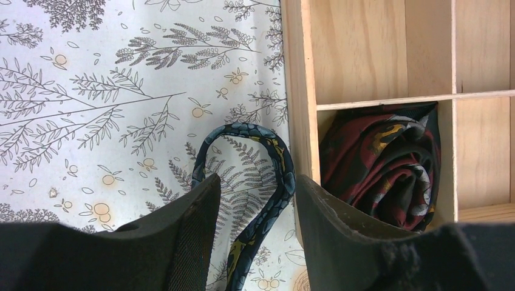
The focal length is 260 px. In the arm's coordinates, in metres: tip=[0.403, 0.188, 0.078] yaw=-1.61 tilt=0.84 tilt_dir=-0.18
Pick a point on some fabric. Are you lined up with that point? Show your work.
Fabric: at (379, 145)
Spot straight below the gripper: (246, 166)
Gap right in the picture ~ 0.076 m
Gap up in the picture ~ 0.019 m
Picture right, in the arm's axes = (cos(yaw), sin(yaw)) = (cos(-1.61), sin(-1.61)) = (-0.039, -0.999)
Picture up, in the arm's axes = (-sin(yaw), cos(yaw)) = (0.999, -0.039)
Move = gap right * picture right + gap up * picture up = 0.076 * (-0.039, -0.999) + 0.019 * (0.999, -0.039) = (0.016, -0.077) m
Goal = tip + move = (0.403, 0.188) + (0.016, -0.077) = (0.419, 0.111) m
Distance to move = sqrt(0.016**2 + (-0.077)**2) = 0.079 m
Lined up (within 0.02 m)? 0.079 >= 0.02, so no
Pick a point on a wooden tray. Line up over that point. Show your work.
Wooden tray: at (385, 51)
Spot straight below the gripper: (246, 166)
Gap right in the picture ~ 0.123 m
Gap up in the picture ~ 0.100 m
Picture right, in the arm's axes = (cos(yaw), sin(yaw)) = (cos(-1.61), sin(-1.61)) = (-0.039, -0.999)
Picture up, in the arm's axes = (-sin(yaw), cos(yaw)) = (0.999, -0.039)
Move = gap right * picture right + gap up * picture up = 0.123 * (-0.039, -0.999) + 0.100 * (0.999, -0.039) = (0.095, -0.127) m
Goal = tip + move = (0.403, 0.188) + (0.095, -0.127) = (0.498, 0.061) m
Distance to move = sqrt(0.095**2 + (-0.127)**2) = 0.159 m
Lined up already (within 0.02 m)? 0.159 >= 0.02, so no
